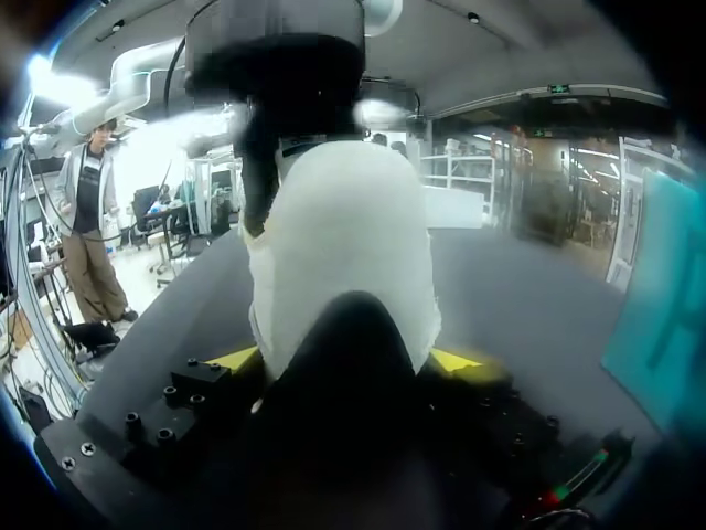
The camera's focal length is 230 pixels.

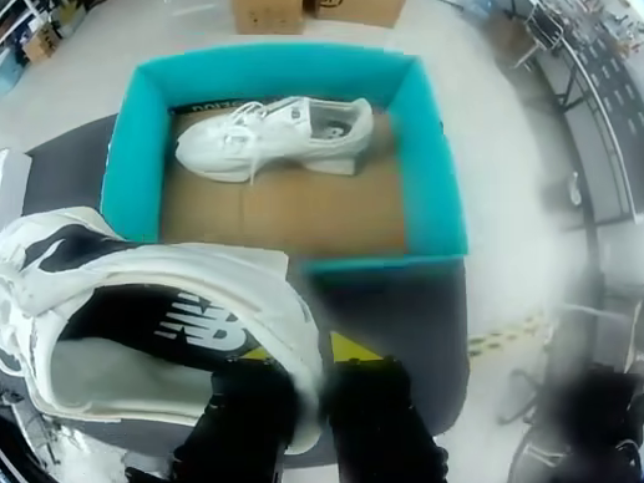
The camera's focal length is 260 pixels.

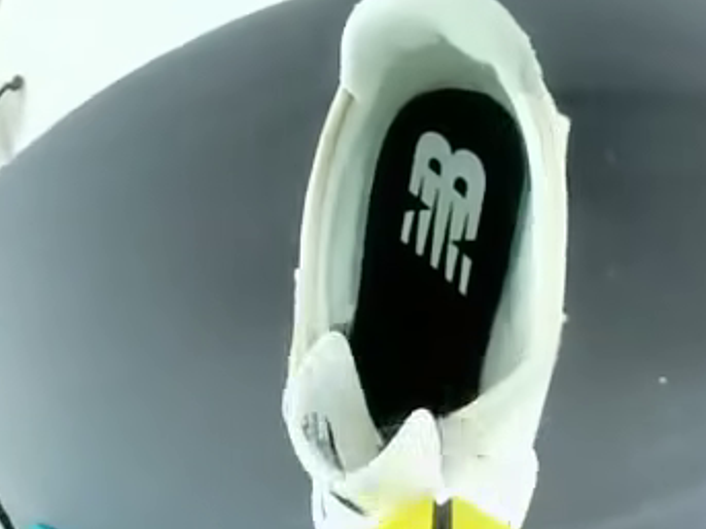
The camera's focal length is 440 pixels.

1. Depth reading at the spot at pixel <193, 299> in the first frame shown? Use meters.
0.207 meters
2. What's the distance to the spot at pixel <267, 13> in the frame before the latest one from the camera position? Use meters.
1.102 meters
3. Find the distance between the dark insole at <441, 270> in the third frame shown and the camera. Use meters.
0.166 meters
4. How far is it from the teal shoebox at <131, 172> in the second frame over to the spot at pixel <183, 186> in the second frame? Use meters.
0.106 meters
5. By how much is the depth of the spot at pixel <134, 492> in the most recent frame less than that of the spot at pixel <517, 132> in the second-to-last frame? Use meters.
1.168 meters
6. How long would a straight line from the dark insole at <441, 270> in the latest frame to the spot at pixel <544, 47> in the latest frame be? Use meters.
0.126 meters
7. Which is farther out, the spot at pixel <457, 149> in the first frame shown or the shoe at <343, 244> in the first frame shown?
the spot at pixel <457, 149> in the first frame shown
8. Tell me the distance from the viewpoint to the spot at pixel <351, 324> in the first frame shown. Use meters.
0.071 meters
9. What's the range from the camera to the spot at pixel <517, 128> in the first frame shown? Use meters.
2.238 meters
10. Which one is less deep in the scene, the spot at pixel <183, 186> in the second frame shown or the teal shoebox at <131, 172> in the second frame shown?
the teal shoebox at <131, 172> in the second frame shown
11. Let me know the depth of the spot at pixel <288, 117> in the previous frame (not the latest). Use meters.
0.291 meters
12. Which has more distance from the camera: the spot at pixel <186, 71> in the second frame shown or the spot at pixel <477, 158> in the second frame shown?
the spot at pixel <477, 158> in the second frame shown
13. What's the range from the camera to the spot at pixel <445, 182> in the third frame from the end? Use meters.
4.040 meters
